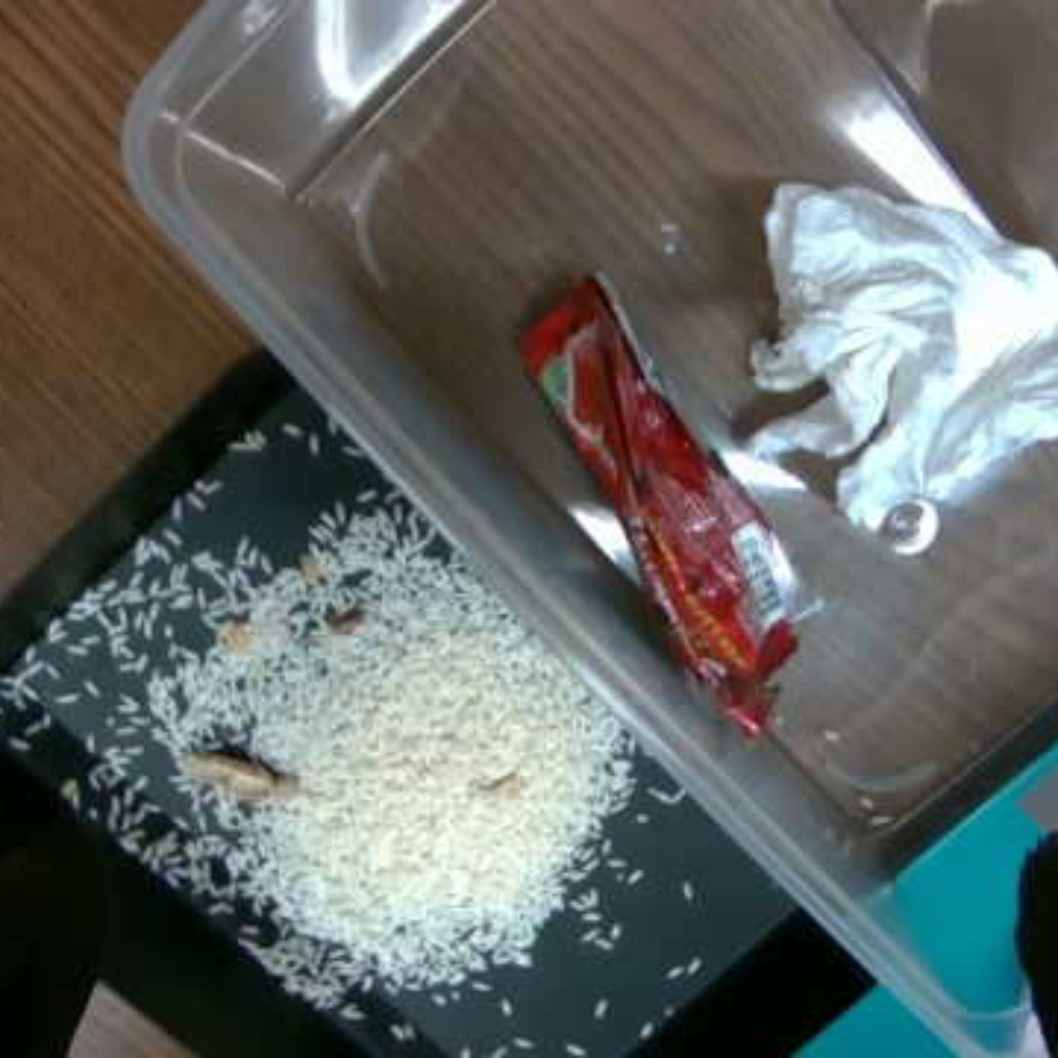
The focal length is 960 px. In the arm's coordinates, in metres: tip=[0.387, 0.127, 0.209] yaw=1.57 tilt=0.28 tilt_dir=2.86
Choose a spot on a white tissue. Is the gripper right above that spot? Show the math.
White tissue: pixel (950, 339)
Spot straight below the gripper: (524, 580)
Gap right in the image ≈ 0.111 m
Gap up in the image ≈ 0.057 m
Image right, in the arm's axes = (cos(yaw), sin(yaw)) = (cos(1.57), sin(1.57)) = (0.001, 1.000)
Image up, in the arm's axes = (-sin(yaw), cos(yaw)) = (-1.000, 0.001)
Move = gap right * image right + gap up * image up = 0.111 * (0.001, 1.000) + 0.057 * (-1.000, 0.001) = (-0.057, 0.111) m
Target = tip + move = (0.387, 0.127) + (-0.057, 0.111) = (0.330, 0.238) m
Distance to move = sqrt((-0.057)^2 + 0.111^2) = 0.125 m
Lined up (within 0.02 m)? 0.125 >= 0.02, so no
